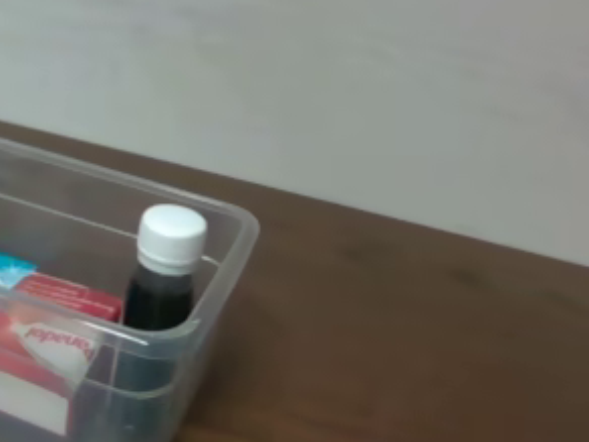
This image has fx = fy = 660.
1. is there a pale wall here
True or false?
True.
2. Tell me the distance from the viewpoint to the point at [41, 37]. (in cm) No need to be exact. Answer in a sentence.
The point at [41, 37] lies at roughly 60cm from the camera.
